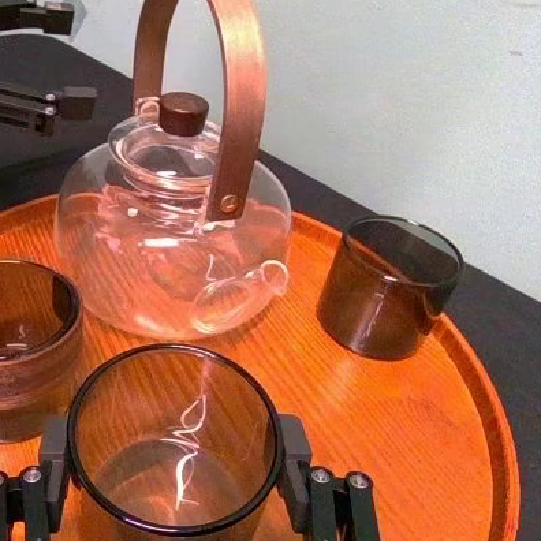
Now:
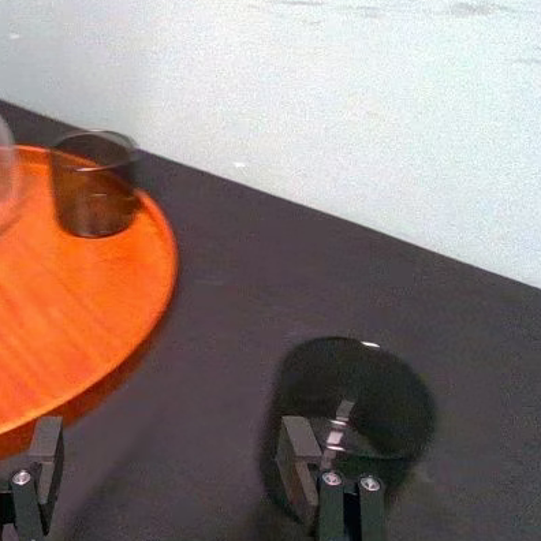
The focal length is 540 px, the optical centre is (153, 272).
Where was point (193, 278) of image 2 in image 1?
[518, 456]
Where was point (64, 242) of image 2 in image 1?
[334, 356]
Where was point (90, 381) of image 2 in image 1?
out of view
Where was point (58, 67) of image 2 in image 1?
[311, 105]
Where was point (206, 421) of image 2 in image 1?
out of view
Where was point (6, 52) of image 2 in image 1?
hidden
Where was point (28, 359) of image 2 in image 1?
out of view
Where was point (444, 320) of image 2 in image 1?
out of view
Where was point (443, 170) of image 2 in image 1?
out of view
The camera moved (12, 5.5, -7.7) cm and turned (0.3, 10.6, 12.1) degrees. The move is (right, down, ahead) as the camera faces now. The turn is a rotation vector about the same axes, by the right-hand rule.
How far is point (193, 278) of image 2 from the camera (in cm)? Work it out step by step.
Match in image 1: (518, 456)
Lens distortion: small
Without the rotation = (518, 456) rotated by (-0.3, -10.6, -12.1) degrees = (415, 378)
Disparity in x = 415 - 193 = 222 px
Pixels from centre = 415 - 153 = 262 px
Depth = (focal length · move right - pixels from centre · move ahead) / disparity = (540 · 12 - 262 · (-7.7)) / 222 = (6480 - (-2017.4)) / 222 = 8497.4 / 222 = 38.3 cm
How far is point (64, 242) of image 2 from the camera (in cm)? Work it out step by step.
Match in image 1: (334, 356)
Lens distortion: small
Without the rotation = (334, 356) rotated by (-0.3, -10.6, -12.1) degrees = (242, 327)
Disparity in x = 242 - 64 = 178 px
Pixels from centre = 242 - 153 = 89 px
Depth = (focal length · move right - pixels from centre · move ahead) / disparity = (540 · 12 - 89 · (-7.7)) / 178 = (6480 - (-685.3)) / 178 = 7165.3 / 178 = 40.3 cm
